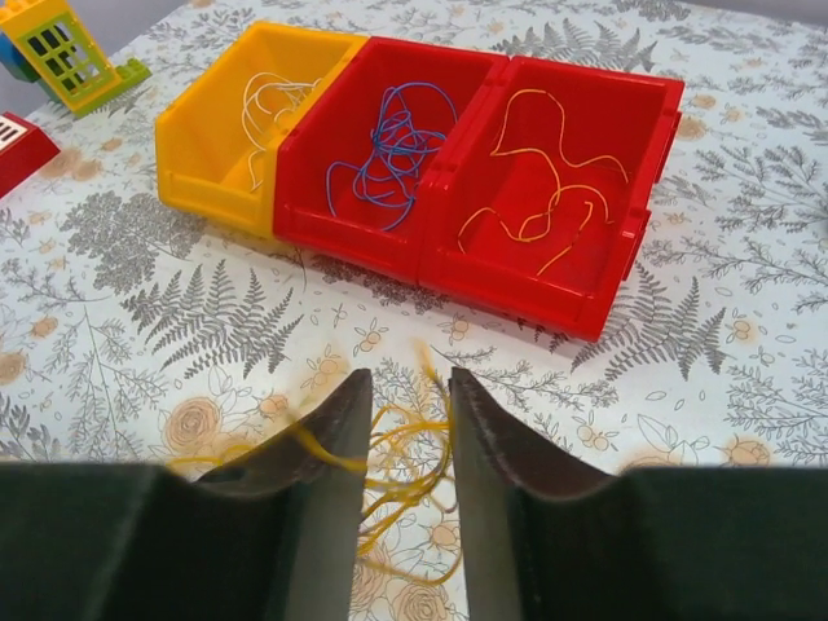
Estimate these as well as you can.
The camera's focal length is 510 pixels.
**Question:** Quick check: the red plastic tray at [622, 115] wider than 0.29 meters? Return JSON.
**Answer:** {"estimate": false}

**Question:** Of the two, the red plastic tray at [622, 115] and the yellow bin, which is closest to the camera? Return JSON.
**Answer:** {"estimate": "red plastic tray"}

**Question:** How far are the red plastic tray at [622, 115] and the yellow bin at [205, 149] from each other, in m? Return JSON.
**Answer:** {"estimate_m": 0.336}

